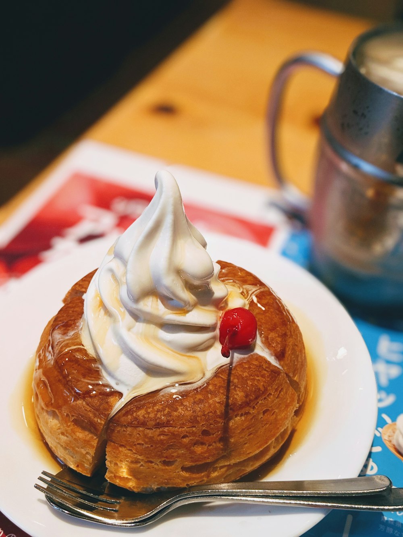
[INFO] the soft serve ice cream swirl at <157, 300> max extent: 9.2 centimeters
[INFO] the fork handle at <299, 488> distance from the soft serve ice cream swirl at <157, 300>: 9.6 centimeters
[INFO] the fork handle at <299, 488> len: 8.4 centimeters
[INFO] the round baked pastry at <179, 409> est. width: 12.6 centimeters
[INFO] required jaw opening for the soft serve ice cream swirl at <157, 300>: 6.5 centimeters
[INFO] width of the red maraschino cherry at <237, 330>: 1.6 centimeters
